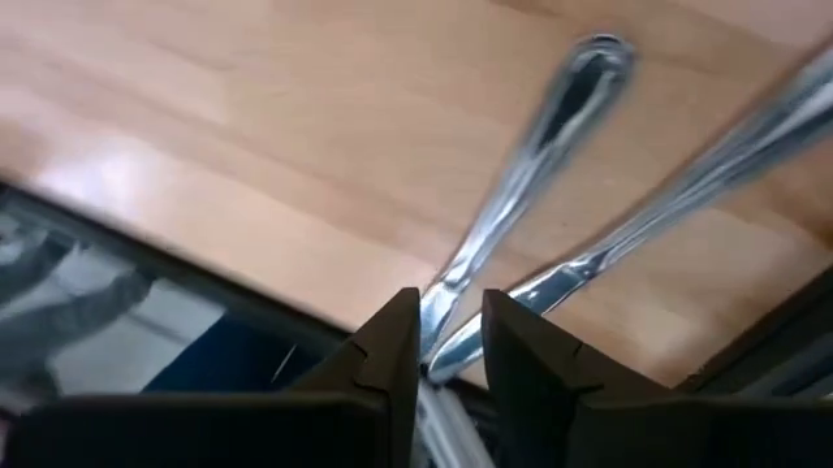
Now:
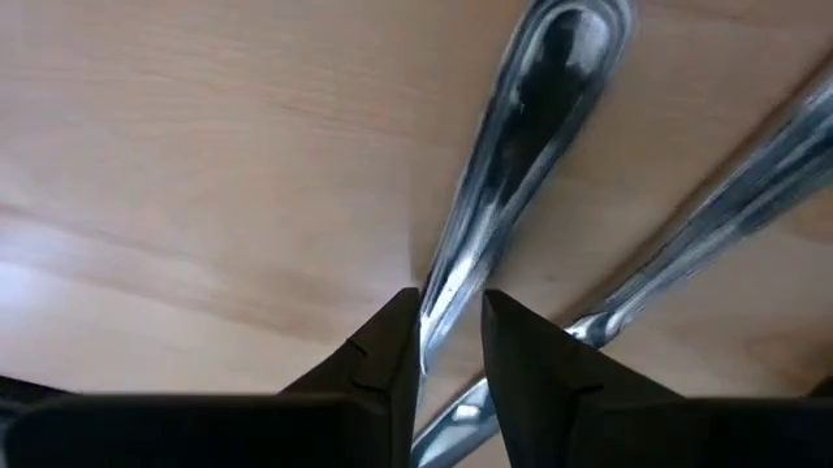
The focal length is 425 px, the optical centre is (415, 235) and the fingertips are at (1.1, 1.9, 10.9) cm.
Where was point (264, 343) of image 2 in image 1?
[354, 246]
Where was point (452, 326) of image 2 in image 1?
[491, 252]
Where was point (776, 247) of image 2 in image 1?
[723, 223]
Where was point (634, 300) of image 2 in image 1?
[622, 245]
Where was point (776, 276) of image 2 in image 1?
[722, 244]
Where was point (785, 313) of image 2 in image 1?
[727, 273]
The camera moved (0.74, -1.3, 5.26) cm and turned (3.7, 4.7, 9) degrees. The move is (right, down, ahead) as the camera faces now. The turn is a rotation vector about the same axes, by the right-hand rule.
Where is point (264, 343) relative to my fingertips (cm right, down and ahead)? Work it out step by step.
Match in image 1: (354, 246)
Lens distortion: small
Corrected for the turn = (354, 246) rotated by (-3.7, -4.7, -9) degrees = (322, 286)
Shift in x = 322 - 264 = 58 px
Pixels from centre = 322 - 415 = -93 px
Depth = (focal length * move right - pixels from centre * move ahead) / shift = (425 * 0.74 - (-93) * 5.26) / 58 = (314.5 - (-489.18)) / 58 = 803.68 / 58 = 13.9 cm
Right of the camera = (x - centre x) * depth / focal length = (264 - 415) * 13.9 / 425 = -4.9 cm
Down from the camera = (y - centre y) * depth / focal length = (343 - 235) * 13.9 / 425 = 3.5 cm
Offset = (right, down, depth) - fingertips = (-4.9, 3.5, 13.9) - (1.1, 1.9, 10.9) = (-6.0, 1.6, 3.0) cm
Between the fingers? no
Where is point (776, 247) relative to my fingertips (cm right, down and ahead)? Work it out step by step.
Match in image 1: (723, 223)
Lens distortion: small
Corrected for the turn = (723, 223) rotated by (-3.7, -4.7, -9) degrees = (669, 208)
Shift in x = 669 - 776 = -107 px
Pixels from centre = 669 - 415 = 254 px
Depth = (focal length * move right - pixels from centre * move ahead) / shift = (425 * 0.74 - 254 * 5.26) / (-107) = (314.5 - 1336.04) / (-107) = -1021.54 / (-107) = 9.5 cm
Right of the camera = (x - centre x) * depth / focal length = (776 - 415) * 9.5 / 425 = 8.1 cm
Down from the camera = (y - centre y) * depth / focal length = (247 - 235) * 9.5 / 425 = 0.3 cm
Offset = (right, down, depth) - fingertips = (8.1, 0.3, 9.5) - (1.1, 1.9, 10.9) = (7.0, -1.6, -1.4) cm
Between the fingers? no
